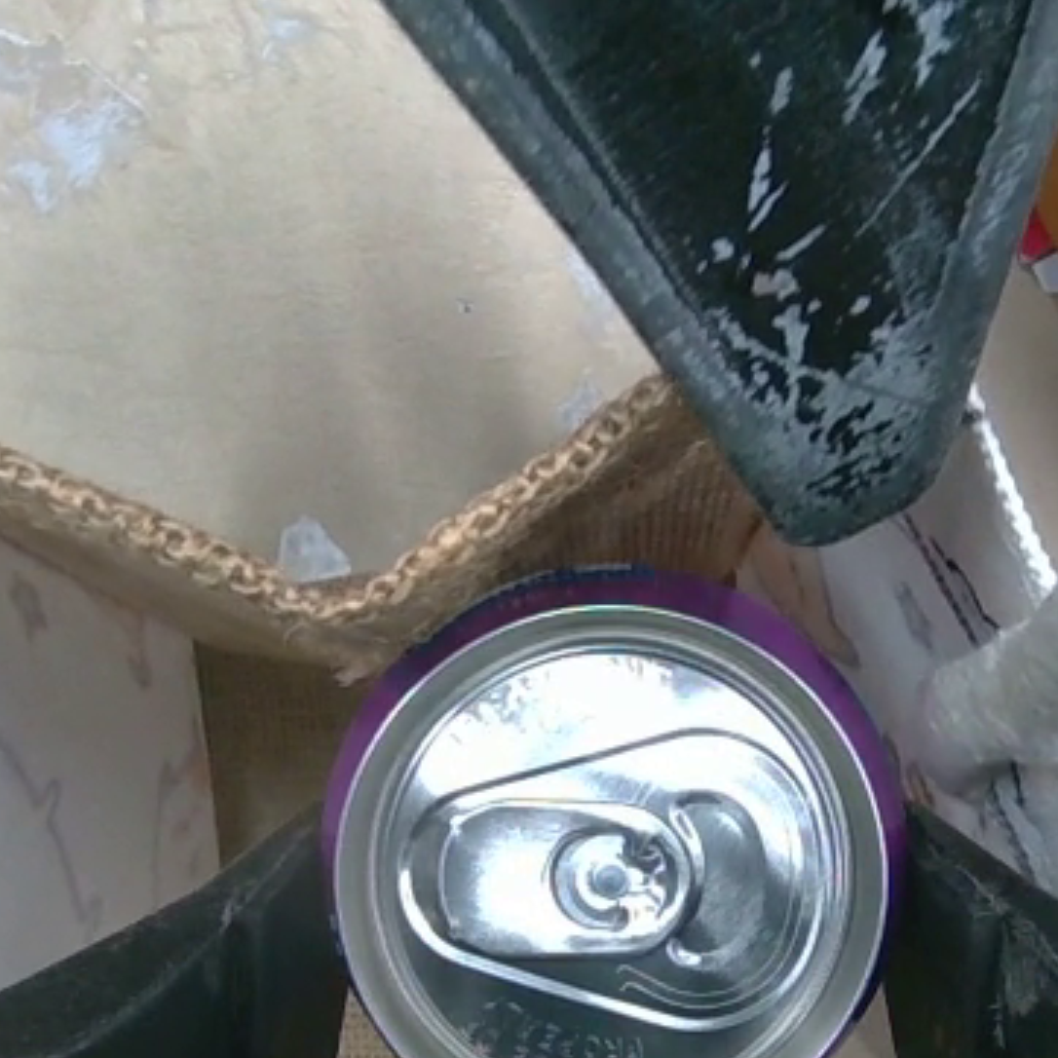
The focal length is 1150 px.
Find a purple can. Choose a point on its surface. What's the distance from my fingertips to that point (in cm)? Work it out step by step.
Where the fingertips would meet: at (618, 824), depth ~ 15.0 cm
Purple can: at (618, 825), depth ~ 11.1 cm
Forward = object depth - fingertip depth = 11.1 - 15.0 = -3.9 cm
Right of the fingertips ~ 0.0 cm
Down from the fingertips ~ -0.4 cm
Straight-line distance = sqrt(forward**2 + right**2 + down**2) = sqrt((-3.9)**2 + 0.0**2 + (-0.4)**2) = 3.9 cm
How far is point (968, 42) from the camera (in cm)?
6.5
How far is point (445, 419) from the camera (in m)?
0.254
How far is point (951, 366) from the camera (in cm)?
7.8
